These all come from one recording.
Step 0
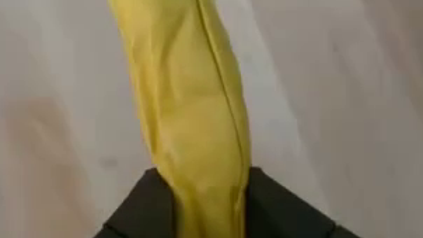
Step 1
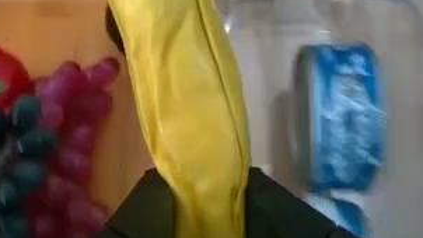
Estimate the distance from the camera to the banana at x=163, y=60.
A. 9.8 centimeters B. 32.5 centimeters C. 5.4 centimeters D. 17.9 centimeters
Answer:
A. 9.8 centimeters
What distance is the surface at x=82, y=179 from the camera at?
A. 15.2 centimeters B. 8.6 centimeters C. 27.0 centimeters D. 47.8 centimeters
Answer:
C. 27.0 centimeters
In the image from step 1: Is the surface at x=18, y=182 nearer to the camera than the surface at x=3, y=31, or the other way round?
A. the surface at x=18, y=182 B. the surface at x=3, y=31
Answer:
A. the surface at x=18, y=182
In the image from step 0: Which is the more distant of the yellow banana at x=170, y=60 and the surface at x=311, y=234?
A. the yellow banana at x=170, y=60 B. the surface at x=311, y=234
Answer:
A. the yellow banana at x=170, y=60
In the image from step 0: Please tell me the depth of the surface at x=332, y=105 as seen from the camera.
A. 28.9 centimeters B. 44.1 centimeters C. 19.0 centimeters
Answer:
C. 19.0 centimeters
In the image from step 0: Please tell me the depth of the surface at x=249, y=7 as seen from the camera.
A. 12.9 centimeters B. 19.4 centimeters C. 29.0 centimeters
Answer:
B. 19.4 centimeters
